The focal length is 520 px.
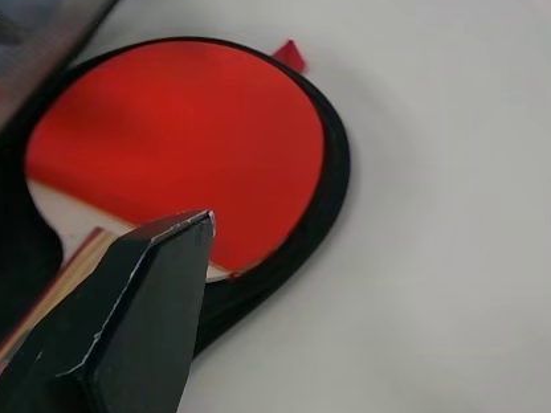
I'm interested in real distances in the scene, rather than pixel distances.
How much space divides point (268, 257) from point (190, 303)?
0.180m

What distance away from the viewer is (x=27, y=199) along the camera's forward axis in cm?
27.3

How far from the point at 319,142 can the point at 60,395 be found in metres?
0.256

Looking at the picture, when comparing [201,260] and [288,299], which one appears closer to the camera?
[201,260]

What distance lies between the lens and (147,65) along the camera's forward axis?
1.035 ft

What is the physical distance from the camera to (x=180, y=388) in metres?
0.088

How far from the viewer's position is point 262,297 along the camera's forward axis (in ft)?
0.876

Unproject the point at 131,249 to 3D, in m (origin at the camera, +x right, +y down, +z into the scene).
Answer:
(-0.021, 0.006, 0.079)

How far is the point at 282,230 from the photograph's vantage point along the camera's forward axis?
0.278 meters

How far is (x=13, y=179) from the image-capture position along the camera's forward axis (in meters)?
0.277

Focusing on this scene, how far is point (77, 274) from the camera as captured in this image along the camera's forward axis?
0.257 meters

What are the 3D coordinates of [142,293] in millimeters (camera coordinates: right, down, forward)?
(-18, 11, 72)

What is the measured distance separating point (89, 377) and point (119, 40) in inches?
12.03

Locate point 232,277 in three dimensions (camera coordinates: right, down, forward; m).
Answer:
(-0.021, 0.035, 0.265)

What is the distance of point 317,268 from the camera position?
0.276 m

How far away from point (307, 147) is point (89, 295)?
0.240 metres

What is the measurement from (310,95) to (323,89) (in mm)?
19

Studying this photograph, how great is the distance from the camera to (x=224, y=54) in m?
0.327
